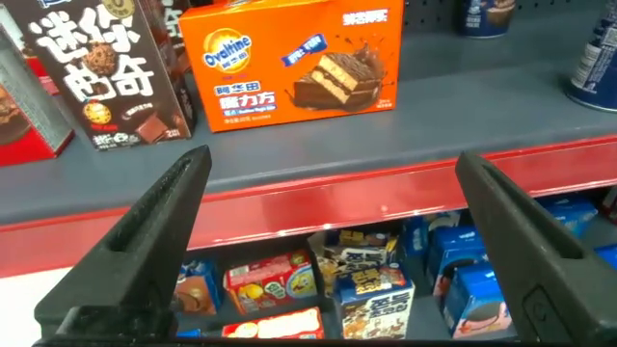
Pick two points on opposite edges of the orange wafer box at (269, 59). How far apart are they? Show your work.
True size ≈ 17.0 cm
Edges: (193, 70), (399, 43)
Apparent size = sqrt((399 - 193)^2 + (70 - 43)^2) = 208 px
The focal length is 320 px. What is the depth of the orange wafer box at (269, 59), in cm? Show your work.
Distance from the camera = focal length * true size / apparent size = 320 * 17.0 / 208 = 26.2 cm
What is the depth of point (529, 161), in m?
0.243
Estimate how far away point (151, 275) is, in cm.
7.9
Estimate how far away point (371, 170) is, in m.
0.248
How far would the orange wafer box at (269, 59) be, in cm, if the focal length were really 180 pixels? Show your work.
Distance from the camera = focal length * true size / apparent size = 180 * 17.0 / 208 = 14.7 cm
